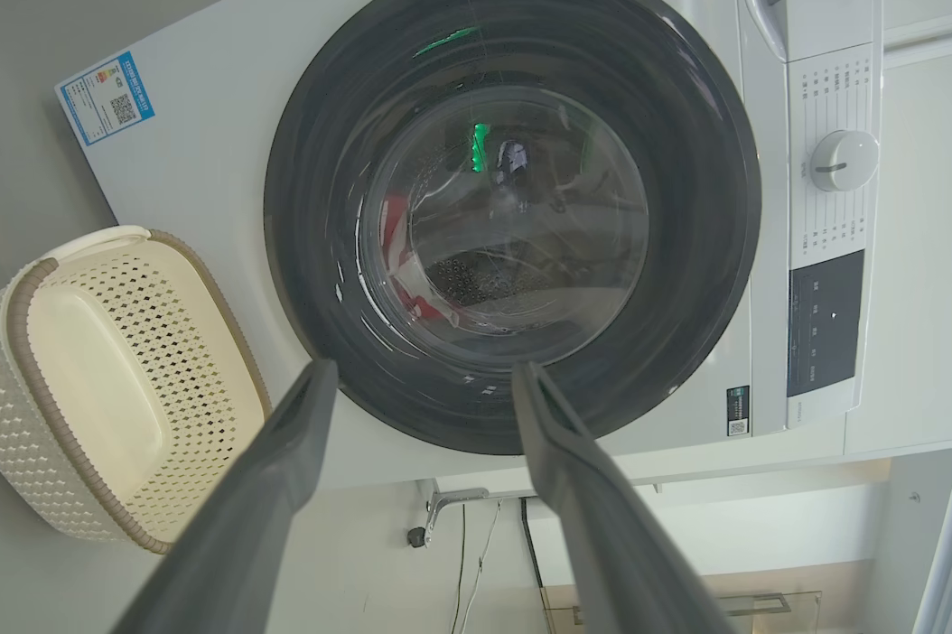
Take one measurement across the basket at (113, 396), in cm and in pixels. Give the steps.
Actual size ≈ 24.7 cm
Edges: (5, 475), (229, 312)
Apparent size = √((229 − 5)² + (475 − 312)²) = 277 px
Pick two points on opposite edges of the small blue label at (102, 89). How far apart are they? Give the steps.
Actual size ≈ 6.7 cm
Edges: (92, 67), (121, 129)
Apparent size = √((121 − 92)² + (129 − 67)²) = 68 px
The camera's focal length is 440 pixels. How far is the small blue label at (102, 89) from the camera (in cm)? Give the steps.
Distance = focal length × actual size / apparent size = 440 × 6.7 / 68 = 43.4 cm
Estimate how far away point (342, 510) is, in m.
1.020
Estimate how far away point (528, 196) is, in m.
0.501
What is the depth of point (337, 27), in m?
0.404
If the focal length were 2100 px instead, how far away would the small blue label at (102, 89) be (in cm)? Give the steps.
Distance = focal length × actual size / apparent size = 2100 × 6.7 / 68 = 206.9 cm
